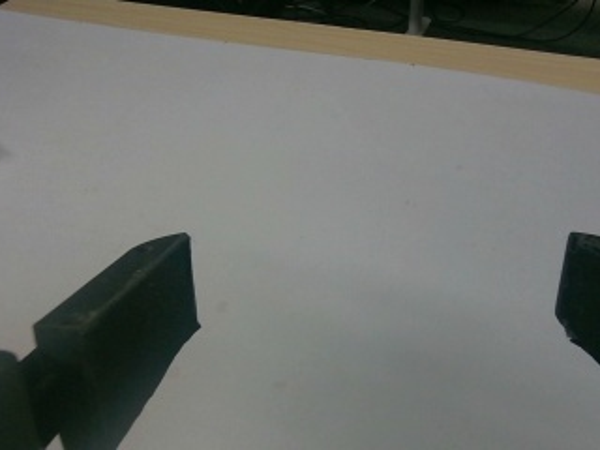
**Estimate depth: the surface at (254, 302). Answer in cm. Reply in plain English.**
The camera is 24.1 centimeters from the surface at (254, 302).

**Which is the closer of the two, the surface at (289, 201) or the surface at (190, 420)? Reply in plain English.**
The surface at (190, 420).

**Depth estimate for the surface at (75, 201), please. Answer in cm. Reply in plain English.**
Depth: 31.7 centimeters.

